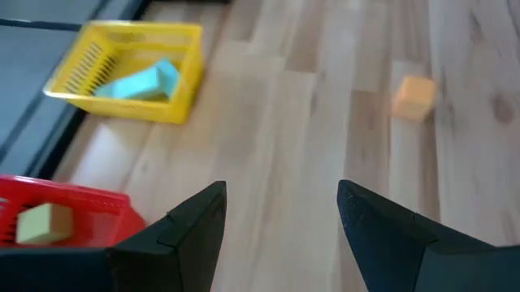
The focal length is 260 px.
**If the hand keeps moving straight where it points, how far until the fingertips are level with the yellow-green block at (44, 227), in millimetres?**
104 mm

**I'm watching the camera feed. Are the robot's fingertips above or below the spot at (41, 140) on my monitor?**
below

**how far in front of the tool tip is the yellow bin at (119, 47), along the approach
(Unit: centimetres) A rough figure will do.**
27 cm

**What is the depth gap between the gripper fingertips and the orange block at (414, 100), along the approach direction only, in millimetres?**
161 mm

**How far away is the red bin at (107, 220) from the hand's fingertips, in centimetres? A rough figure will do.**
24 cm

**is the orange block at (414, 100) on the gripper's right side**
yes

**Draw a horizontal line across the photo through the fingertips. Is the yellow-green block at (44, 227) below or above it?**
below

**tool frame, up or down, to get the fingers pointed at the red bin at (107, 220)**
down

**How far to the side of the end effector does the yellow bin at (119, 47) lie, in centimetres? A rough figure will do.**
left 20 cm

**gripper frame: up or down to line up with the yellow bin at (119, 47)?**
up

